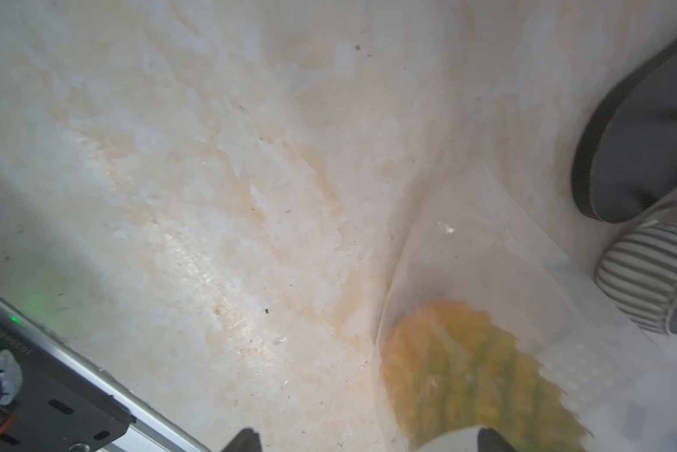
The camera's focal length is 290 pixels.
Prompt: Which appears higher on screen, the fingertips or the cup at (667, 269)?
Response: The cup at (667, 269).

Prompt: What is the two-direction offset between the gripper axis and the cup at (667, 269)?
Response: 283 mm right; 31 mm down.

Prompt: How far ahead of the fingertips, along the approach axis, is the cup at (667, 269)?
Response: ~176 mm.

